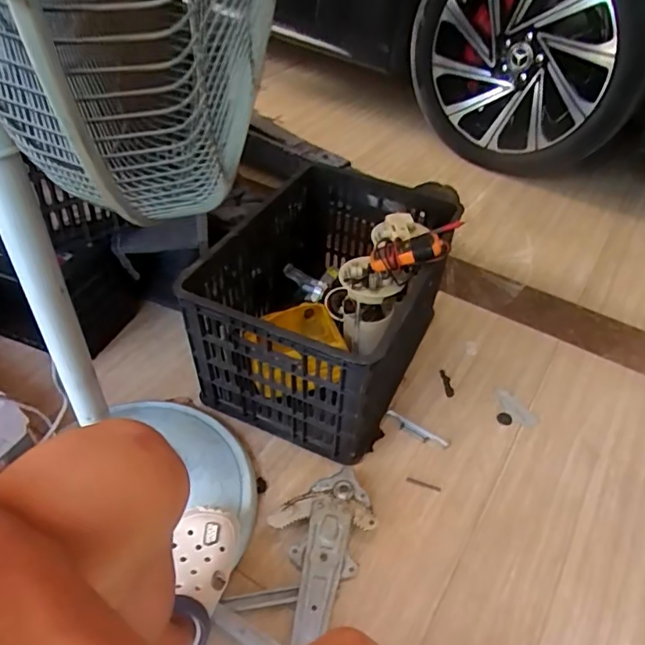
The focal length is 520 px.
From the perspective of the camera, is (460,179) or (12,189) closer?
(12,189)

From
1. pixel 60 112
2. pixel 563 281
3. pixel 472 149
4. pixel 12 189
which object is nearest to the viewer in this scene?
pixel 60 112

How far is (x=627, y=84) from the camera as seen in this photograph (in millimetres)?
1344

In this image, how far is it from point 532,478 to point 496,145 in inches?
42.27

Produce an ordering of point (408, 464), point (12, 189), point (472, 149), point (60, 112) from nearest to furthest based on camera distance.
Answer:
point (60, 112) < point (12, 189) < point (408, 464) < point (472, 149)

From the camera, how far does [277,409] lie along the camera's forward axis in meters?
0.856

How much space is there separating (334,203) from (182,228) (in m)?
0.349

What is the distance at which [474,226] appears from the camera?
136.8 centimetres

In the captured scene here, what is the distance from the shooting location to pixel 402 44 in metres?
1.626

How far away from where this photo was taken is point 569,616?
0.689 meters

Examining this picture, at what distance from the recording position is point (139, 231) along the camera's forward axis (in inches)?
34.39

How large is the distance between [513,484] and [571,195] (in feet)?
3.393

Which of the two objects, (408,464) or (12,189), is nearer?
(12,189)

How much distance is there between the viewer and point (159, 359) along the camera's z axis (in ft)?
3.348

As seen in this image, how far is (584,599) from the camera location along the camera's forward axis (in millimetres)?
708

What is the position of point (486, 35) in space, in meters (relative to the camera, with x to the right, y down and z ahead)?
(0.475, -0.824, 1.546)

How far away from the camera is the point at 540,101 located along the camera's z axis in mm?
1454

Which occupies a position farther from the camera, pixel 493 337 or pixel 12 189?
pixel 493 337

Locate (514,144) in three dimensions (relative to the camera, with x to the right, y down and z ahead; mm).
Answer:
(559, -516, 1537)

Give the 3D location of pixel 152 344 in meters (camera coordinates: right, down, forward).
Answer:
(-0.336, 0.045, 1.034)

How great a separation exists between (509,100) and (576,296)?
2.092 feet

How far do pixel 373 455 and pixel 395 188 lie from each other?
50.6 cm

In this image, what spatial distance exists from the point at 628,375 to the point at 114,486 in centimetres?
104.6
